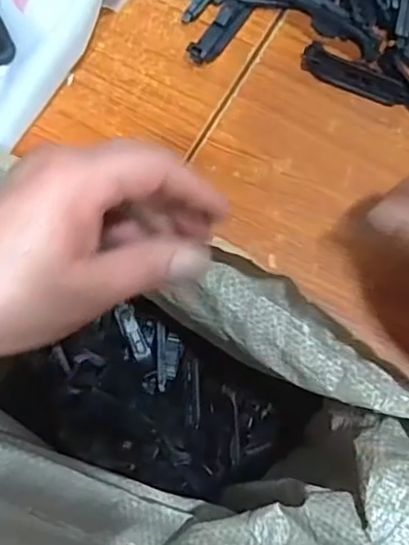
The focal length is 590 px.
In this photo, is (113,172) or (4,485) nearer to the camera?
(113,172)

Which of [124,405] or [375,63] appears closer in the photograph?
[375,63]

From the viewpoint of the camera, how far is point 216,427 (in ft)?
1.746

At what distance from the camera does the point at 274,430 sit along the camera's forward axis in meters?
0.542

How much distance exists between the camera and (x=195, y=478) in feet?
1.678

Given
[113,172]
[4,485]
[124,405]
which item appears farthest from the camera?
[124,405]

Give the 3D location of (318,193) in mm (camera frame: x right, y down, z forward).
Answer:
(77, -53, 391)

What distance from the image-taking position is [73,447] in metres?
0.500

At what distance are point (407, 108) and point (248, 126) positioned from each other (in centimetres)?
11.2

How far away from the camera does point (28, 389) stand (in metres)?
0.532

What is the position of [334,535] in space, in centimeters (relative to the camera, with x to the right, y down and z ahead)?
(7.6, 15.5, 33.6)

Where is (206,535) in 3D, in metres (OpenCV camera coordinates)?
(0.002, 0.172, 0.380)

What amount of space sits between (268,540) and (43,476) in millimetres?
153

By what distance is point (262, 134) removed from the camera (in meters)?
0.399

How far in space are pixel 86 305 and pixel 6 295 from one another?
0.110ft

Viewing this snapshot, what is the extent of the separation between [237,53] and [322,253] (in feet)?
0.513

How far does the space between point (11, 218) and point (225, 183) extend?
18.8 centimetres

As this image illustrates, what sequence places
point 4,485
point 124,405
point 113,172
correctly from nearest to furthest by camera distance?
point 113,172 → point 4,485 → point 124,405

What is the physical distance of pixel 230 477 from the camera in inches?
20.31

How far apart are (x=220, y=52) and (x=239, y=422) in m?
0.320

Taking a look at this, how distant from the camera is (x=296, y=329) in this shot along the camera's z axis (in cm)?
36.6

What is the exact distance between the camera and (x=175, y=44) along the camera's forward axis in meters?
0.423

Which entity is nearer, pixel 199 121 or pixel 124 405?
pixel 199 121
